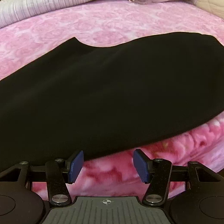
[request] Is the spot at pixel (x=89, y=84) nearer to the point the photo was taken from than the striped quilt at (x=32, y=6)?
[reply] yes
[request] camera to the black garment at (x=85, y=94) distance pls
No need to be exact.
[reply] 21 cm
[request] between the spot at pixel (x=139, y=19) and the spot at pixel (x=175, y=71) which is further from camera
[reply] the spot at pixel (x=139, y=19)
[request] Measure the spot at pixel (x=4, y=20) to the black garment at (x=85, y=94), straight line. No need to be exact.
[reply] 73 cm
